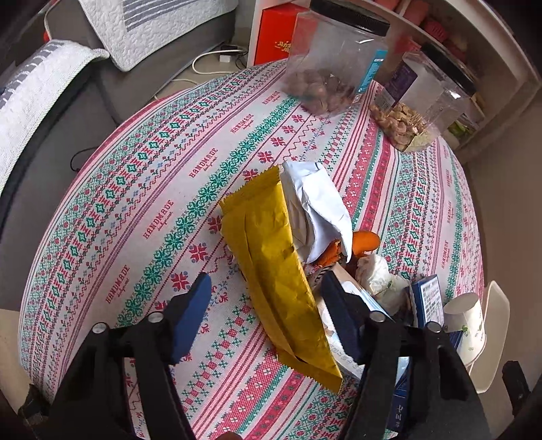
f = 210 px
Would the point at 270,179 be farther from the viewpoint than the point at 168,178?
Nope.
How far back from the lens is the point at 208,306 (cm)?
15.0
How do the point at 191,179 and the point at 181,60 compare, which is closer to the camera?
point at 191,179
